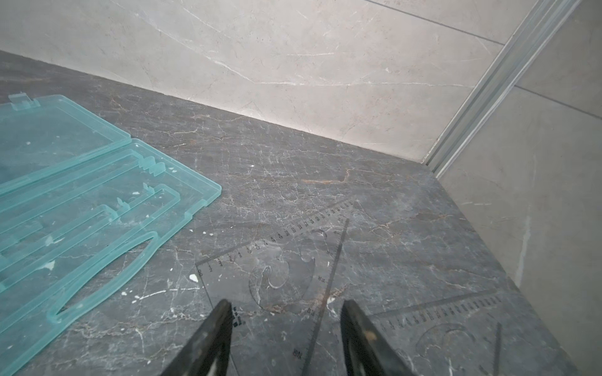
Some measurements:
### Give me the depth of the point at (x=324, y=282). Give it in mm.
213mm

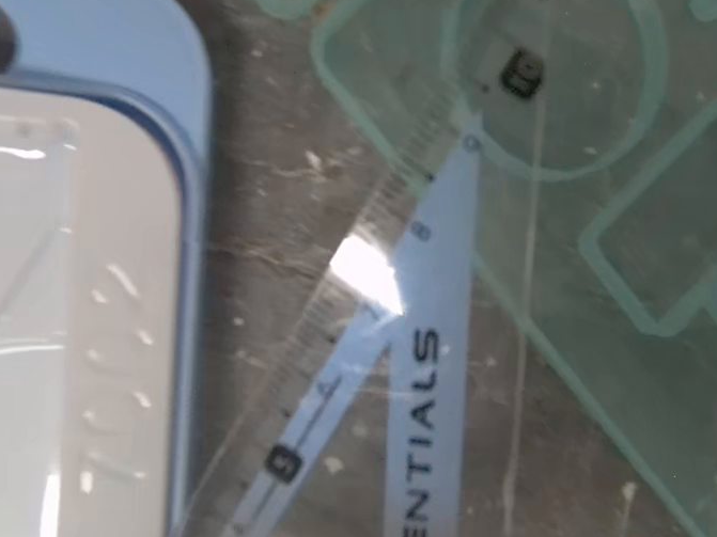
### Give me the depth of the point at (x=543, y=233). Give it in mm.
151mm

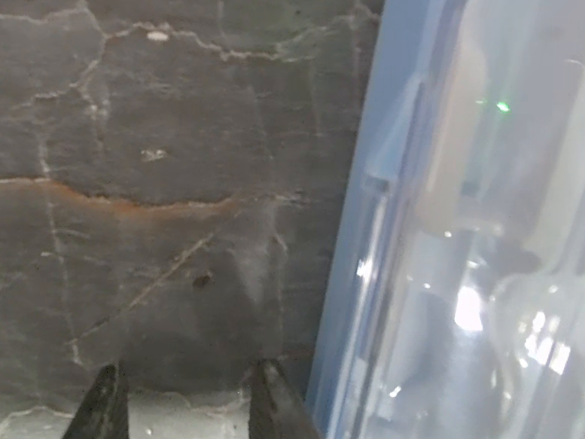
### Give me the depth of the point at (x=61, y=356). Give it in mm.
95mm

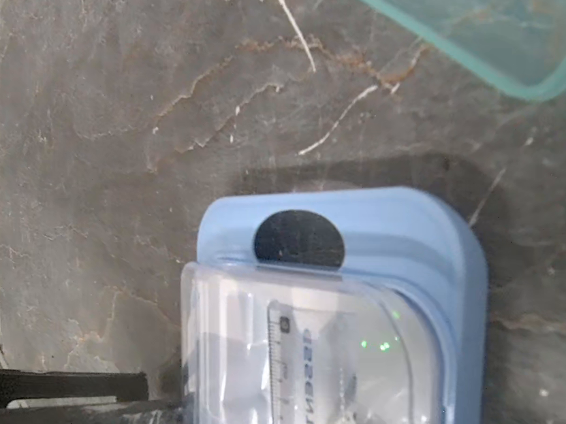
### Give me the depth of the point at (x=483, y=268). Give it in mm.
101mm

